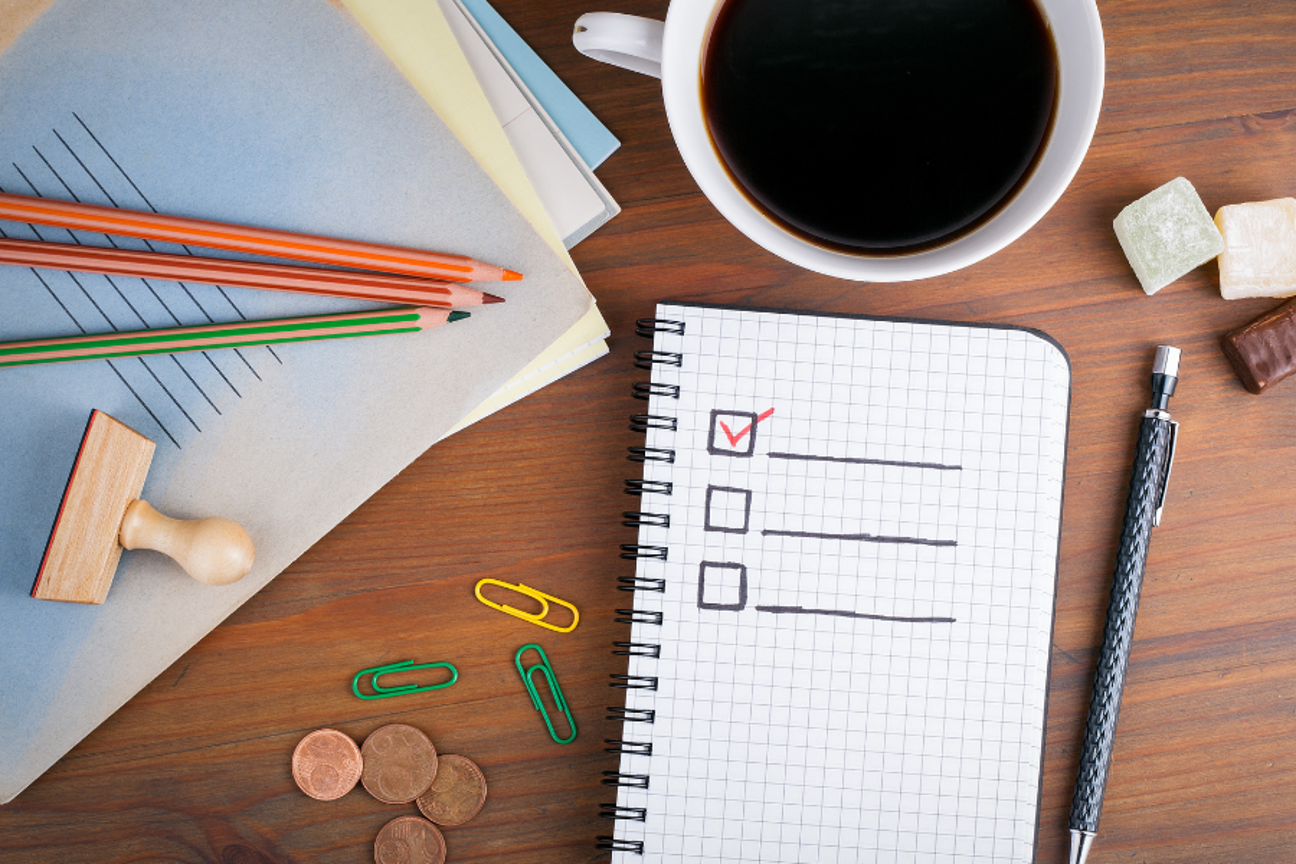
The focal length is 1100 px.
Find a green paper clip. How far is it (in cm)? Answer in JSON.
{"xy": [401, 687], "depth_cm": 29.4}
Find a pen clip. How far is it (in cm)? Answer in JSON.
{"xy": [1167, 473], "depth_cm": 28.7}
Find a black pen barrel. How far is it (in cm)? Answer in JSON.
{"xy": [1119, 621], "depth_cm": 28.3}
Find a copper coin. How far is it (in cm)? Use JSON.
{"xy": [398, 763], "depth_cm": 29.1}
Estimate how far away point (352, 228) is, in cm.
28.3
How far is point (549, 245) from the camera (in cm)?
28.5
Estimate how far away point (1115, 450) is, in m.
0.29
